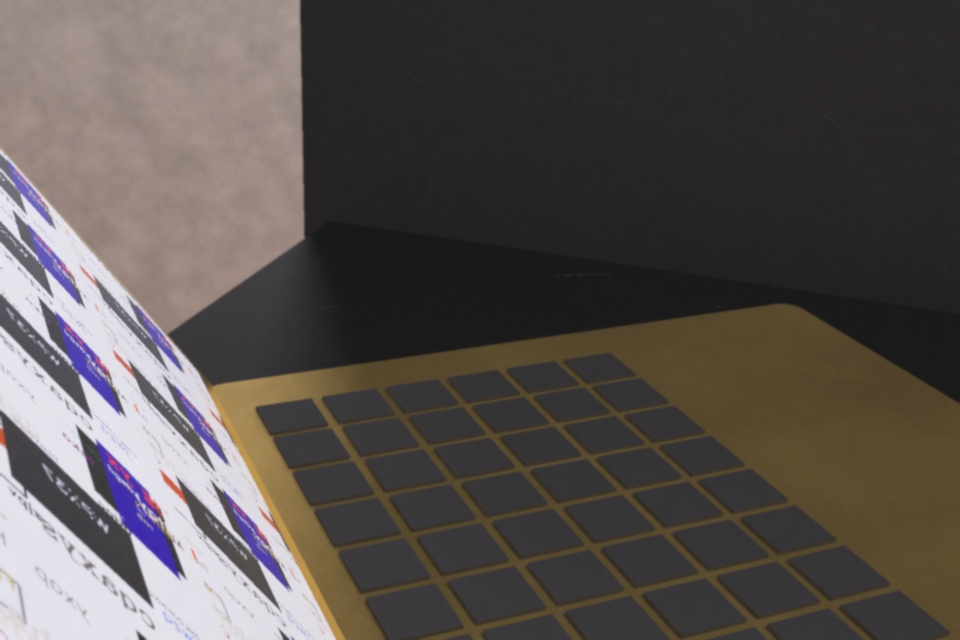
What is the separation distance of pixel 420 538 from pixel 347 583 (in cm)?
2.3

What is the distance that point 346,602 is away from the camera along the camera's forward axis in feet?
0.897

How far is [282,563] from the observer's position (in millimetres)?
255

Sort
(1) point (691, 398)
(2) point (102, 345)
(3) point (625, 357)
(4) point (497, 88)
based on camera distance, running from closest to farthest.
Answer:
1. (2) point (102, 345)
2. (1) point (691, 398)
3. (3) point (625, 357)
4. (4) point (497, 88)

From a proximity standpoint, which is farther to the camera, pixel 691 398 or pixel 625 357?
pixel 625 357

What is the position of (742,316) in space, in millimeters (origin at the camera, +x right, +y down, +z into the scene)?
(88, -1, 428)

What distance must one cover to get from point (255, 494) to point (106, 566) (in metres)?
0.145

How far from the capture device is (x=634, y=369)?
0.387 meters

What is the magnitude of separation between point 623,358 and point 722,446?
2.37 inches

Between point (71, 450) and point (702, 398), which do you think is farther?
point (702, 398)

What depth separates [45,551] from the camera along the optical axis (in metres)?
0.129

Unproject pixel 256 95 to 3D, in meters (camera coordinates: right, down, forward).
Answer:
(-0.394, -0.395, 2.260)

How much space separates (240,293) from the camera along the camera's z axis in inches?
18.22

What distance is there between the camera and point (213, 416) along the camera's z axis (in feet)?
1.044

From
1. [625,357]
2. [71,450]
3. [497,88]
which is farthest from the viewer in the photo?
[497,88]

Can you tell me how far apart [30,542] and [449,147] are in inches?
15.59

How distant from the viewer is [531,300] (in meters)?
0.467

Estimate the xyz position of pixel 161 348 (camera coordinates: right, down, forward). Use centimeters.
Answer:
(-7.9, 0.7, 32.0)

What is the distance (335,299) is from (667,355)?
0.128 m

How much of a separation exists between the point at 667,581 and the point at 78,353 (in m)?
0.139

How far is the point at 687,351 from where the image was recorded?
400mm

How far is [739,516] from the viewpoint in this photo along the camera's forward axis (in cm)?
31.1

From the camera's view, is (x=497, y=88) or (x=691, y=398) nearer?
(x=691, y=398)
